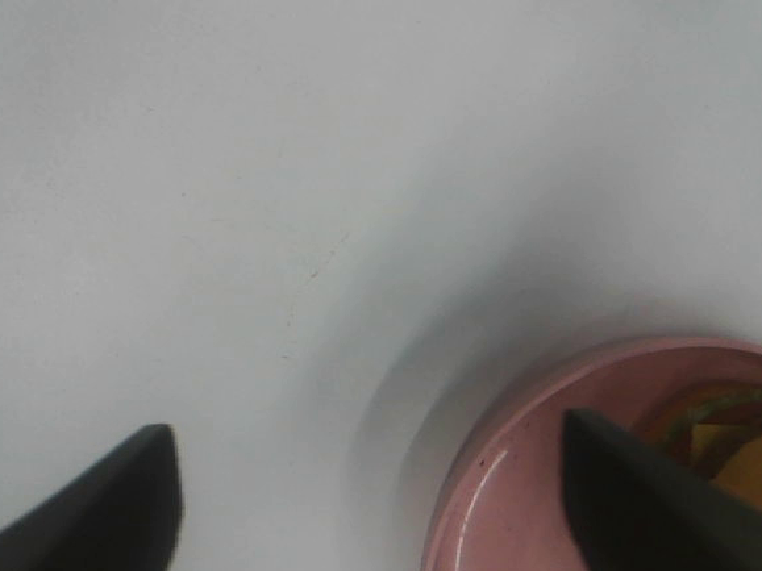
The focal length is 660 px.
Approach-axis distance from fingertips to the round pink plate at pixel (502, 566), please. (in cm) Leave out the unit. 11.2
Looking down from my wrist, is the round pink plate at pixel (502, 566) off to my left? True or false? false
